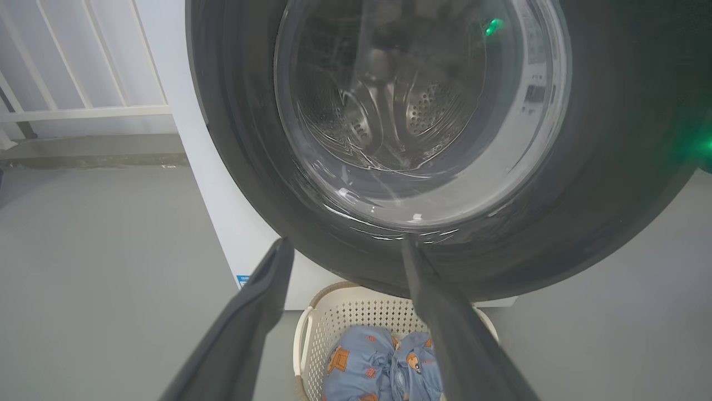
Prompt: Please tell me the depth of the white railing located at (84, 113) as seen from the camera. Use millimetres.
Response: 1105

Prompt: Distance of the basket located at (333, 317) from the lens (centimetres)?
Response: 52.5

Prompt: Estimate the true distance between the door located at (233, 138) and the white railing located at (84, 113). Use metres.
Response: 1.251

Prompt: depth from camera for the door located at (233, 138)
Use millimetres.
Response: 348

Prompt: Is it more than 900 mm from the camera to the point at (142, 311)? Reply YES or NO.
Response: NO

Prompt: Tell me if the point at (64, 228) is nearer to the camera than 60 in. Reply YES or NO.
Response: YES

